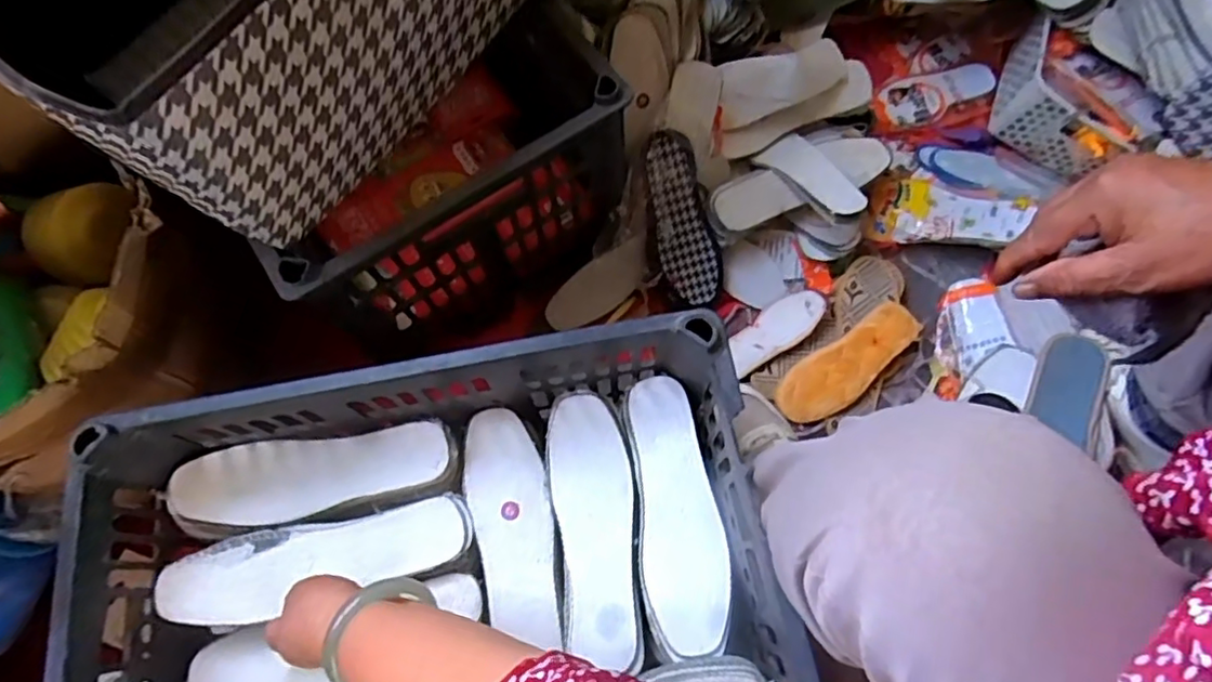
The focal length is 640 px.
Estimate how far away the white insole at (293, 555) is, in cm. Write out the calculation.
Endpoints: (153, 604), (470, 523)
Physical size ≈ 26.5 cm
Apparent size = √((470 - 153)² + (604 - 523)²) = 327 px
Depth = focal length · physical size / apparent size = 640 · 26.5 / 327 = 51.9 cm
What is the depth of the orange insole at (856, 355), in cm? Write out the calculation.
Endpoints: (782, 414), (917, 321)
Physical size ≈ 18.6 cm
Apparent size = √((917 - 782)² + (414 - 321)²) = 164 px
Depth = focal length · physical size / apparent size = 640 · 18.6 / 164 = 72.6 cm
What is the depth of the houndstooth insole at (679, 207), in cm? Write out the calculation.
Endpoints: (663, 128), (700, 307)
Physical size ≈ 20.6 cm
Apparent size = √((700 - 663)² + (307 - 128)²) = 183 px
Depth = focal length · physical size / apparent size = 640 · 20.6 / 183 = 72.0 cm
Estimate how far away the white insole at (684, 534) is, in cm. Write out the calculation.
Endpoints: (667, 376), (691, 658)
Physical size ≈ 23.3 cm
Apparent size = √((691 - 667)² + (658 - 376)²) = 283 px
Depth = focal length · physical size / apparent size = 640 · 23.3 / 283 = 52.7 cm
